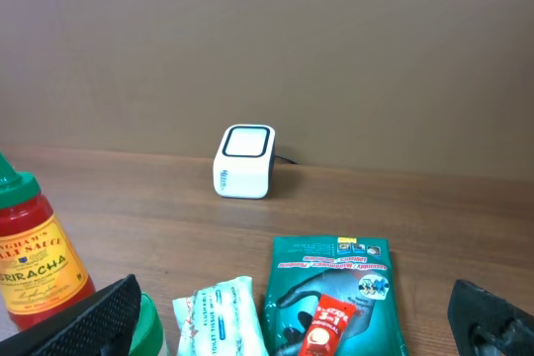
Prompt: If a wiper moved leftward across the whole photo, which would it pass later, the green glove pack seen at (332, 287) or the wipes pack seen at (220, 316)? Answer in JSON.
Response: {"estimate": "the wipes pack"}

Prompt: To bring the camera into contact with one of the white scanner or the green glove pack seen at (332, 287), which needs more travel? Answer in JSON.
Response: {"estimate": "the white scanner"}

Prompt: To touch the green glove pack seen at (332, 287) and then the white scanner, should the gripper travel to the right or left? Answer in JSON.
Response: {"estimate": "left"}

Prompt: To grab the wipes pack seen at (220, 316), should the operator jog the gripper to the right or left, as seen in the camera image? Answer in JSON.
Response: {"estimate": "left"}

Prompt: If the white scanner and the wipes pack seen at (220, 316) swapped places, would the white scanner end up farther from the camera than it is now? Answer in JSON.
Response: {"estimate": "no"}

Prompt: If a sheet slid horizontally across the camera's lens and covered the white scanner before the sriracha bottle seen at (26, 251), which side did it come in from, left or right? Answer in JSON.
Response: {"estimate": "right"}

